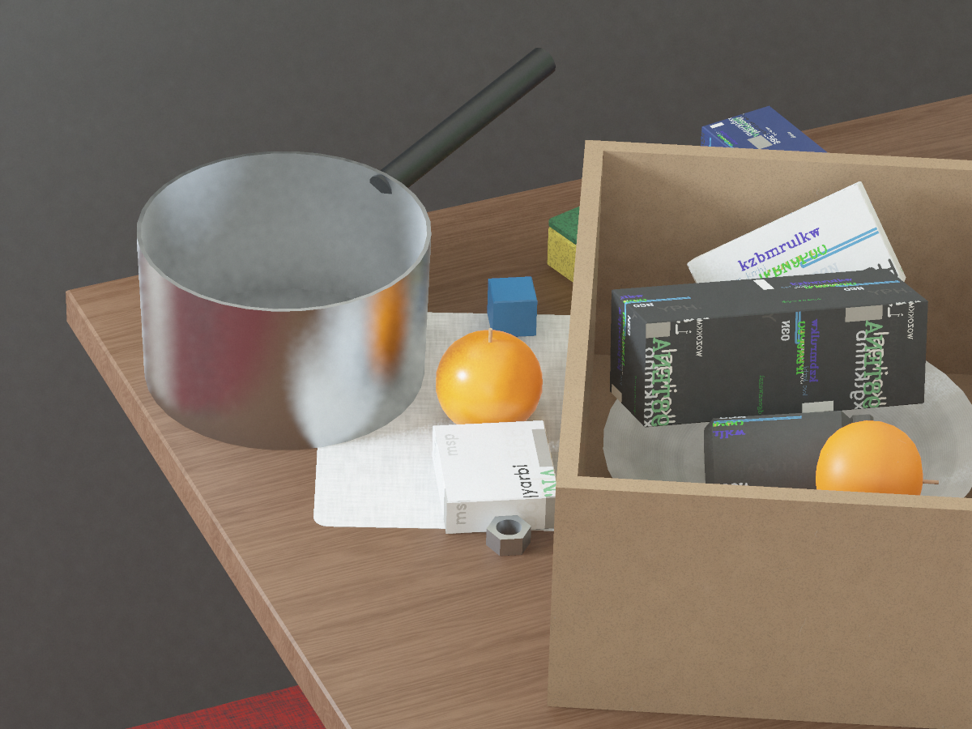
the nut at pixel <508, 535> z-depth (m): 2.92
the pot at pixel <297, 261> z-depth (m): 3.16
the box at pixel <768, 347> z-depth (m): 2.85
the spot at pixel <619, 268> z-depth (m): 3.08
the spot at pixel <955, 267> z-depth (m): 3.06
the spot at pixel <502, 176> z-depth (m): 3.61
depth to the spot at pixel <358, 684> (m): 2.82
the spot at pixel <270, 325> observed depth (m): 2.96
